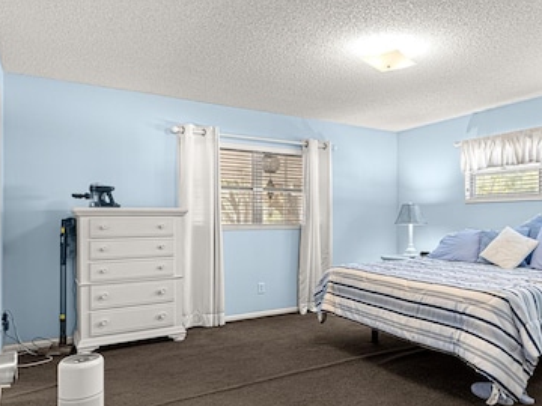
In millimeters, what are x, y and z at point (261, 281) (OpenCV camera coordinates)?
(-91, 918, 5404)

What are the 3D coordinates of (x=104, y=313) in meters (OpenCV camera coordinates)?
(-1.37, 0.94, 4.11)

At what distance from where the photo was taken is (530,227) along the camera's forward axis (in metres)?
4.28

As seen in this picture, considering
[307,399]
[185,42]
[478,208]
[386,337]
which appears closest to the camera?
[307,399]

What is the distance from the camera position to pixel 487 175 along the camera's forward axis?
16.6ft

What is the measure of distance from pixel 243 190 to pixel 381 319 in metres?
2.54

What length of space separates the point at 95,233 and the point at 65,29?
161cm

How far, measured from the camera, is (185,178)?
4.94 meters

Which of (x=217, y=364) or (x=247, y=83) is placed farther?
(x=247, y=83)

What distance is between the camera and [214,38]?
337 cm

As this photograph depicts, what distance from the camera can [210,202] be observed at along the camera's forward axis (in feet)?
16.4

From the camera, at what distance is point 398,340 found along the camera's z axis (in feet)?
13.4

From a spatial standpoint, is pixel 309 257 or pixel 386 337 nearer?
pixel 386 337

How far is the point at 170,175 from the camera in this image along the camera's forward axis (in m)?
5.00

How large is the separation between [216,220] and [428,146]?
2.92 m

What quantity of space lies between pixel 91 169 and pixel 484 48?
3.60 meters

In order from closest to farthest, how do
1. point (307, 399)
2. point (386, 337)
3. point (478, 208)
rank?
point (307, 399)
point (386, 337)
point (478, 208)

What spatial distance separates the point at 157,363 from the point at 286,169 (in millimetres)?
2755

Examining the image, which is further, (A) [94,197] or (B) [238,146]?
(B) [238,146]

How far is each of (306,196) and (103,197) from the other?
2239 mm

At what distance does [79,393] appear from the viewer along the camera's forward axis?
2.58 m

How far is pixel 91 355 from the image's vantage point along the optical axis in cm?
271

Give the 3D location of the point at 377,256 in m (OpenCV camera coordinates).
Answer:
(1.47, 0.74, 6.24)
